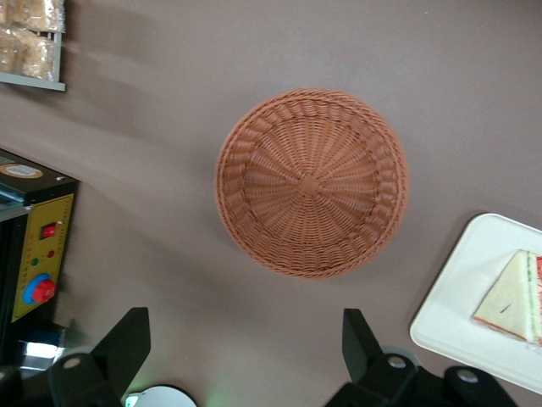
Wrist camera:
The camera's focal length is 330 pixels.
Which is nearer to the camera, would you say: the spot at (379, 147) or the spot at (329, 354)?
the spot at (379, 147)
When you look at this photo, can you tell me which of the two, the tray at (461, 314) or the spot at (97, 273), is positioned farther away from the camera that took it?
The spot at (97, 273) is deeper.
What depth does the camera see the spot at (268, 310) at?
About 623 millimetres.
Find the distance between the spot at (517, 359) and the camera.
Somewhere near 576 millimetres.
